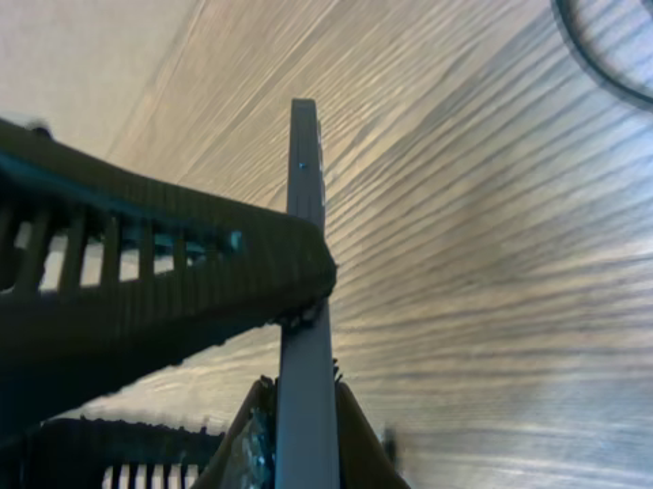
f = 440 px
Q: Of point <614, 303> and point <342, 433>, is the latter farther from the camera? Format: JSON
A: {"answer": false}
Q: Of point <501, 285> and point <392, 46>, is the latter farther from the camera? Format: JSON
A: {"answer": true}
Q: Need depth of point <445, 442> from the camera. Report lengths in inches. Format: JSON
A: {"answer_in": 9.9}
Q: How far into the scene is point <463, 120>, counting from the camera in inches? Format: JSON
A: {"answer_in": 9.5}
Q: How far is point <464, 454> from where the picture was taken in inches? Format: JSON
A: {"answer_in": 9.6}
